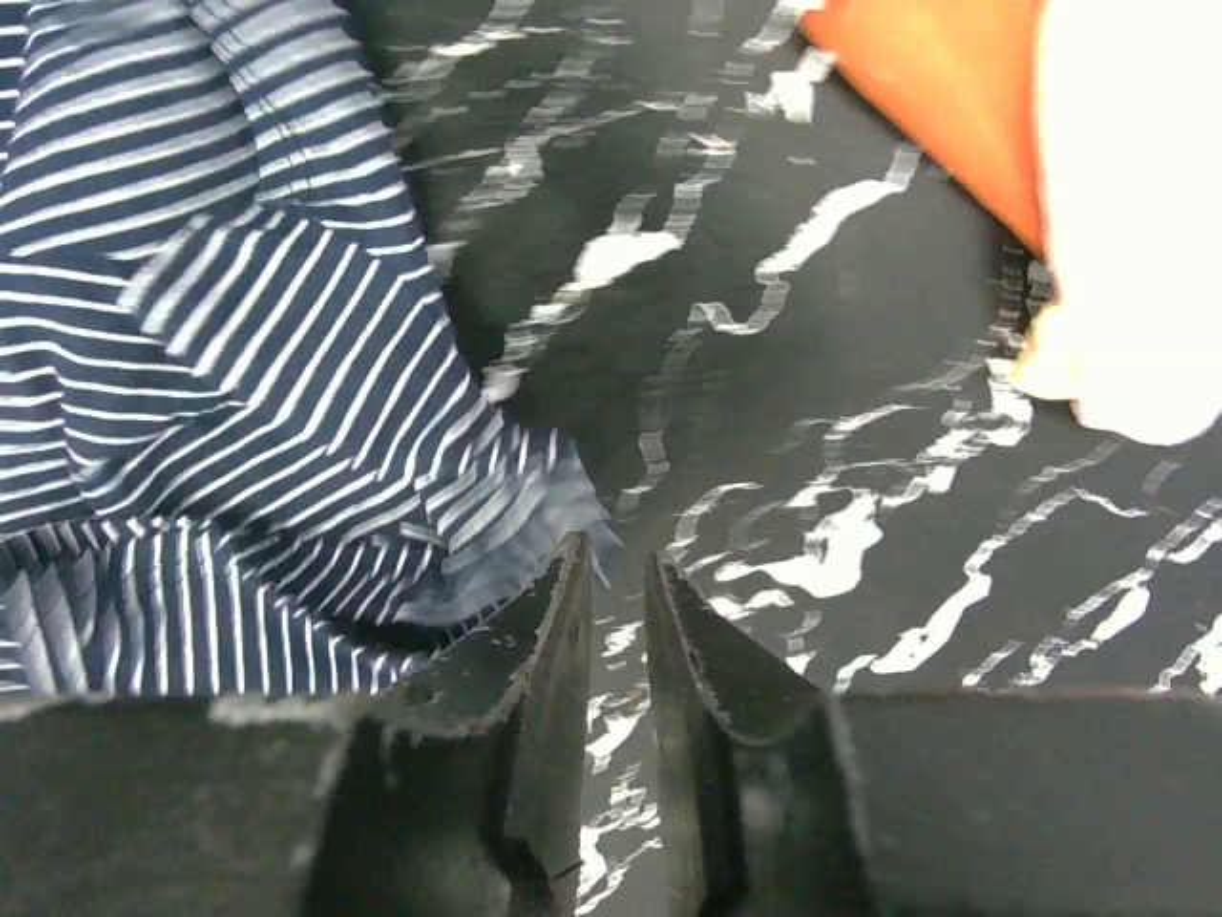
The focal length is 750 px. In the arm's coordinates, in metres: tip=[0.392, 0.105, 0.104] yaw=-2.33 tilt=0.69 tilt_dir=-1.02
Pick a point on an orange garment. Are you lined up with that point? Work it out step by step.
Orange garment: pixel (944, 67)
Going straight down, the gripper lands at: (566, 491)
Gap right in the picture ~ 0.114 m
Gap up in the picture ~ 0.118 m
Picture right, in the arm's axes = (cos(yaw), sin(yaw)) = (cos(-2.33), sin(-2.33)) = (-0.688, -0.725)
Picture up, in the arm's axes = (-sin(yaw), cos(yaw)) = (0.725, -0.688)
Move = gap right * picture right + gap up * picture up = 0.114 * (-0.688, -0.725) + 0.118 * (0.725, -0.688) = (0.007, -0.164) m
Goal = tip + move = (0.392, 0.105) + (0.007, -0.164) = (0.399, -0.059) m
Length of the move = sqrt(0.007**2 + (-0.164)**2) = 0.164 m
Lined up (within 0.02 m)? 0.164 >= 0.02, so no
